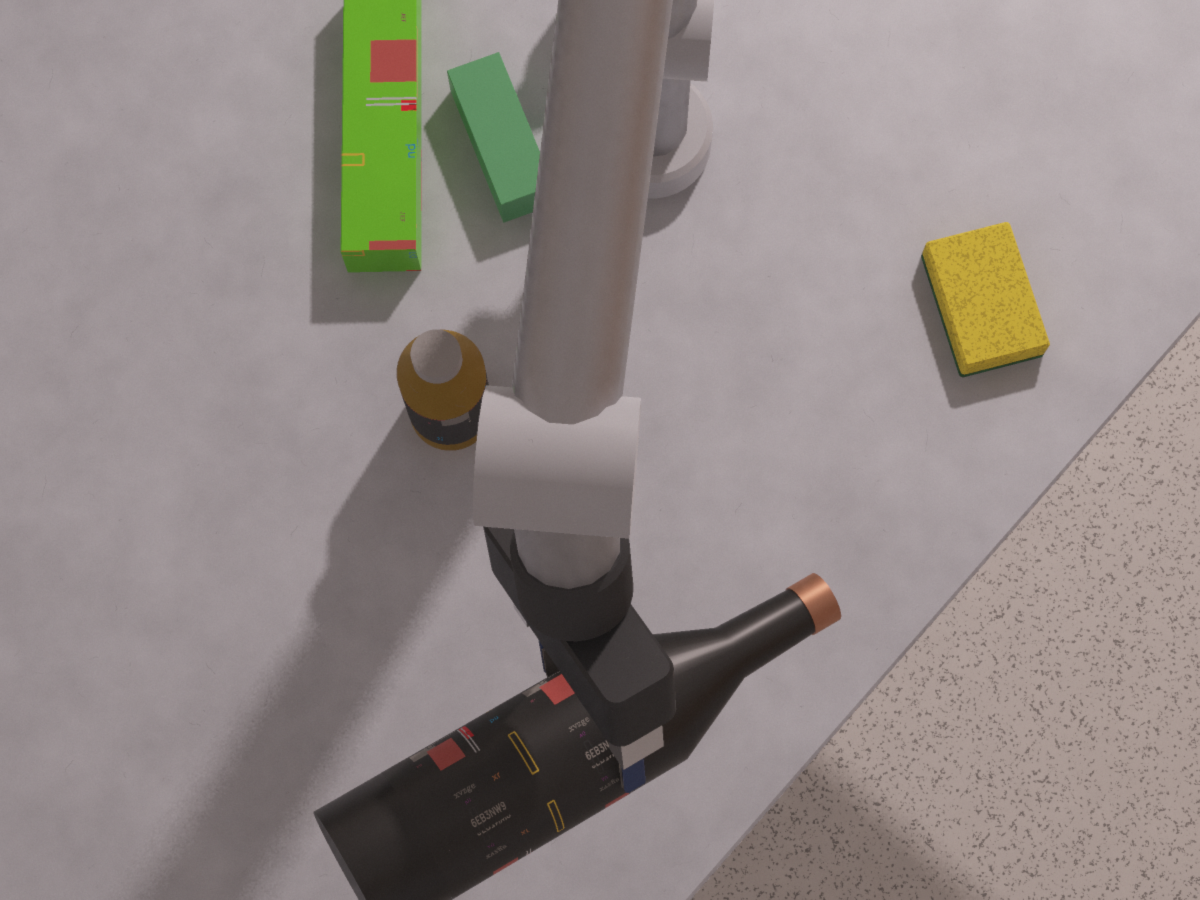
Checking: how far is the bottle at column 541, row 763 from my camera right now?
Looking through the camera, the bottle at column 541, row 763 is about 111 cm away.

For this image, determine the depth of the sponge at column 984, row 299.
From the viewpoint of this photo, the sponge at column 984, row 299 is 139 cm away.

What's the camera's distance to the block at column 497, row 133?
The block at column 497, row 133 lies at roughly 142 cm from the camera.

